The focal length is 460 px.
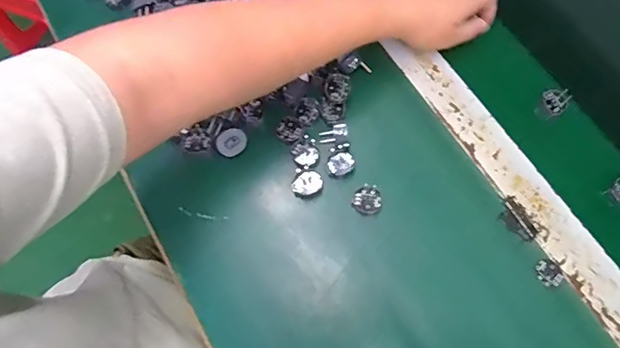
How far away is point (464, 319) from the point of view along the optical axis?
421mm

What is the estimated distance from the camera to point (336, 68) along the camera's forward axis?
0.465 m

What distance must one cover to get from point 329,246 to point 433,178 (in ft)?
0.403

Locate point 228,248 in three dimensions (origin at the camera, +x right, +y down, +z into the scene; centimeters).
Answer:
(-7.2, 6.8, 44.9)

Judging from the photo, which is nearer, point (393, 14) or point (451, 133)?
point (393, 14)

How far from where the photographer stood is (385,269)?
0.435 meters

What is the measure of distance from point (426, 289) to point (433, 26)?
0.849 feet

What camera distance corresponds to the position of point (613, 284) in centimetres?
41.2

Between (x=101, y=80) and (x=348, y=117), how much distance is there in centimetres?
24.5

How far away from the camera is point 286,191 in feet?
1.489

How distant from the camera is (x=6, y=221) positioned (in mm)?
261

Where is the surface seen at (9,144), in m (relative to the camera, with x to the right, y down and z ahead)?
(-0.148, -0.016, 0.249)

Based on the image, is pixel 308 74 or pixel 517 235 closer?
pixel 517 235

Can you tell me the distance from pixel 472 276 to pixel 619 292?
13.6cm

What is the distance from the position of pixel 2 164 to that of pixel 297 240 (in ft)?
0.824

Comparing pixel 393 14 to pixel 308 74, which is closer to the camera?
pixel 393 14

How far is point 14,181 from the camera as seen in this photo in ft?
0.826

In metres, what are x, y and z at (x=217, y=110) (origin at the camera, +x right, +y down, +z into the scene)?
(-0.072, -0.052, 0.376)

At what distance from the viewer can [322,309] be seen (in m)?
0.430

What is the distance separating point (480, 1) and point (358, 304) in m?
0.335

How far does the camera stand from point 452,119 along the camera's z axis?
47.1 cm
